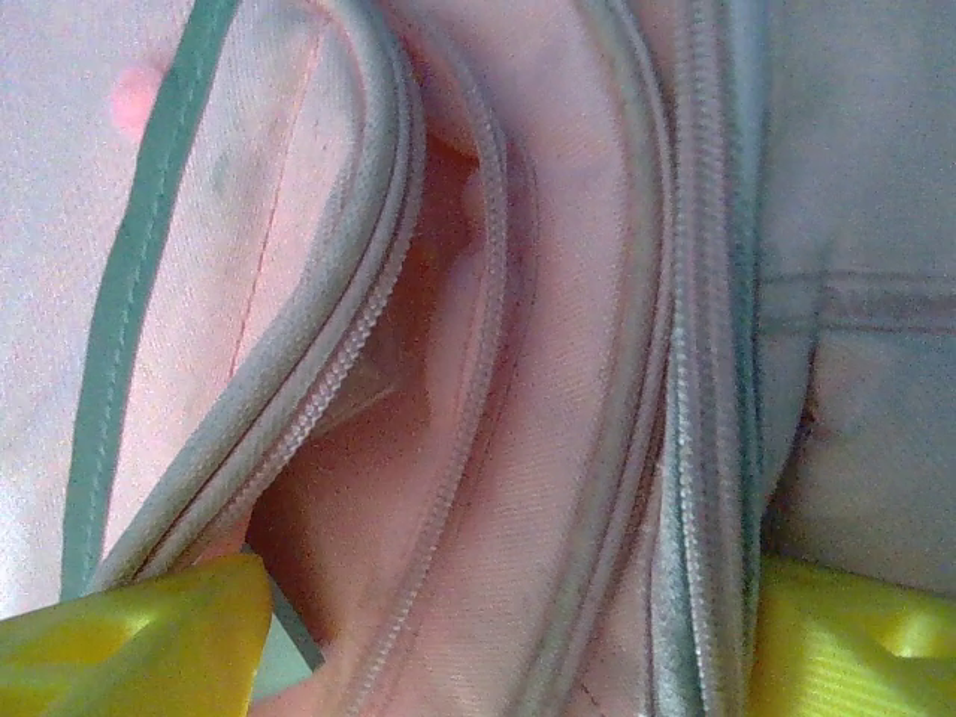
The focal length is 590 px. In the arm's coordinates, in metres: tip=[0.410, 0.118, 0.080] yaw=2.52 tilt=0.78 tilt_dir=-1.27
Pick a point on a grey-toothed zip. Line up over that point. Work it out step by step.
Grey-toothed zip: pixel (702, 299)
Where the gripper would land: (492, 579)
Error right in the picture ~ 0.032 m
Error up in the picture ~ 0.043 m
Picture right, in the arm's axes = (cos(yaw), sin(yaw)) = (cos(2.52), sin(2.52)) = (-0.813, 0.582)
Picture up, in the arm's axes = (-sin(yaw), cos(yaw)) = (-0.582, -0.813)
Move = error right * picture right + error up * picture up = 0.032 * (-0.813, 0.582) + 0.043 * (-0.582, -0.813) = (-0.051, -0.016) m
Target = tip + move = (0.410, 0.118) + (-0.051, -0.016) = (0.359, 0.102) m
Distance to move = sqrt((-0.051)**2 + (-0.016)**2) = 0.053 m
Lined up already (within 0.02 m)? 0.053 >= 0.02, so no
